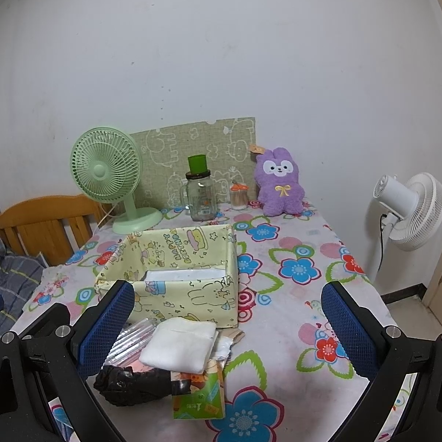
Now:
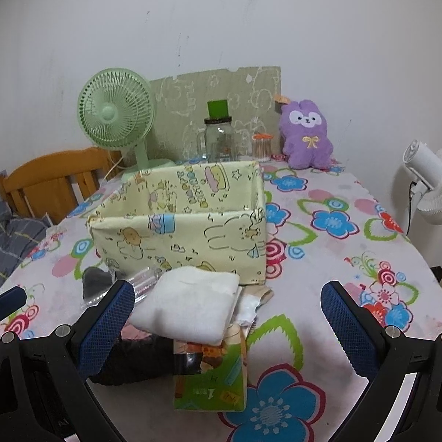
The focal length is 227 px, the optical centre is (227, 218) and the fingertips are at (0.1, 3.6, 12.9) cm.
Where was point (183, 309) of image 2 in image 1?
[176, 351]
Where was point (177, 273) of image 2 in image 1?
[169, 324]
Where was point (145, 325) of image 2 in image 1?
[149, 362]
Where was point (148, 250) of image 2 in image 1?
[146, 305]
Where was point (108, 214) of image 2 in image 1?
[111, 275]
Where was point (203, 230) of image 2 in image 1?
[187, 292]
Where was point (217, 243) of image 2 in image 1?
[198, 300]
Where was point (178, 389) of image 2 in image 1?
[176, 405]
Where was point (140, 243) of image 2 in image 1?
[140, 300]
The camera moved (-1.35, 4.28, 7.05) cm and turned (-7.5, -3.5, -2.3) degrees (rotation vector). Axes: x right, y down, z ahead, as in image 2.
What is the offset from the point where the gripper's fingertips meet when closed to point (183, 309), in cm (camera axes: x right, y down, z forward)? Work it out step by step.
In image 1: (176, 351)
Lens distortion: too large to triangulate
Depth ≈ 15.6 cm
Right of the camera ≈ -3.2 cm
Down from the camera ≈ 6.7 cm
From the fingertips = (right, down, depth) − fingertips = (-3.2, 6.7, 15.6) − (0.1, 3.6, 12.9) = (-3.3, 3.1, 2.7) cm
If I closed now, would that point be between the fingertips? no
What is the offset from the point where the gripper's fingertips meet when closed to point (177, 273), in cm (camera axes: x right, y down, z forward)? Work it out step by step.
In image 1: (169, 324)
Lens distortion: too large to triangulate
Depth ≈ 19.7 cm
Right of the camera ≈ -4.5 cm
Down from the camera ≈ 5.0 cm
From the fingertips = (right, down, depth) − fingertips = (-4.5, 5.0, 19.7) − (0.1, 3.6, 12.9) = (-4.6, 1.4, 6.8) cm
If I closed now, would that point be between the fingertips? no
